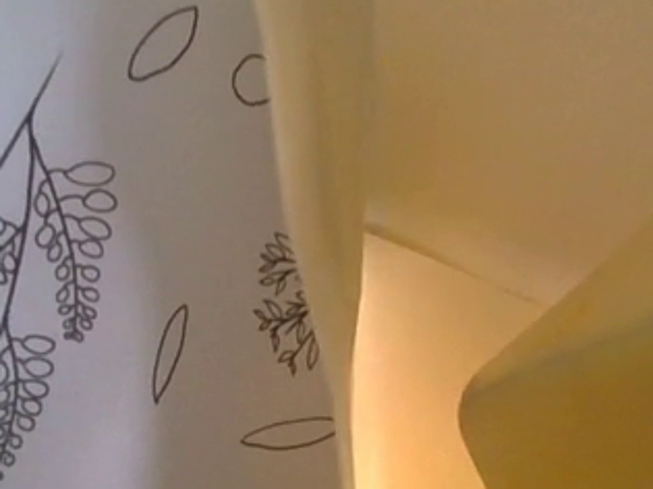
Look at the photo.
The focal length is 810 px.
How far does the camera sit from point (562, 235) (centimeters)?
11.1 centimetres.
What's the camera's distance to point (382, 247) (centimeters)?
10.1 centimetres.
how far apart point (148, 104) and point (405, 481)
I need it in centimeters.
5.5 centimetres.
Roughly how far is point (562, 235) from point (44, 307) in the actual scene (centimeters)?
6.8 centimetres.
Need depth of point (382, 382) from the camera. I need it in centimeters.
10.0 centimetres.
